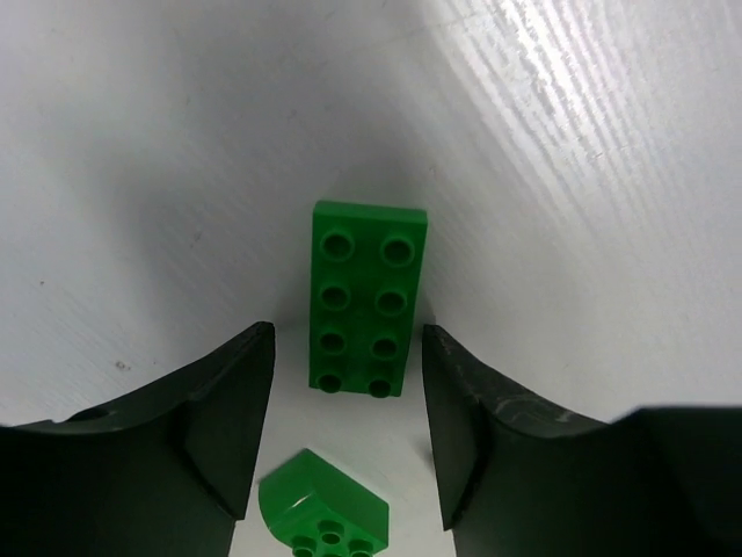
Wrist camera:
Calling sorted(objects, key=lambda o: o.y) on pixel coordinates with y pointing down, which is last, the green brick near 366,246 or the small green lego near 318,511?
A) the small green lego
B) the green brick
A
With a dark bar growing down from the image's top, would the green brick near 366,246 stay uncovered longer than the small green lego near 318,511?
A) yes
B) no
B
